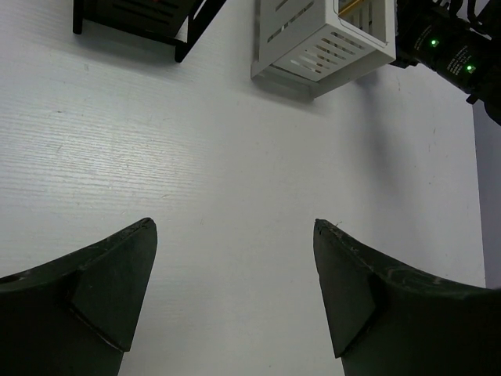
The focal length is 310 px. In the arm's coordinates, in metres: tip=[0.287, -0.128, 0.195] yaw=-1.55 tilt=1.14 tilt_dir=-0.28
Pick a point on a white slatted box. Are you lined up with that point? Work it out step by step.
White slatted box: at (321, 48)
Spot straight below the gripper: (140, 233)
Offset right in the image ≈ 0.154 m
Offset up in the image ≈ 0.199 m
Image right, in the arm's axes = (cos(yaw), sin(yaw)) = (cos(-1.55), sin(-1.55)) = (0.021, -1.000)
Image up, in the arm's axes = (-sin(yaw), cos(yaw)) = (1.000, 0.021)
Move = offset right * image right + offset up * image up = 0.154 * (0.021, -1.000) + 0.199 * (1.000, 0.021) = (0.202, -0.150) m
Goal = tip + move = (0.287, -0.128) + (0.202, -0.150) = (0.489, -0.278) m
Distance to move = sqrt(0.202^2 + (-0.150)^2) = 0.252 m
Lined up (within 0.02 m)? 0.252 >= 0.02, so no
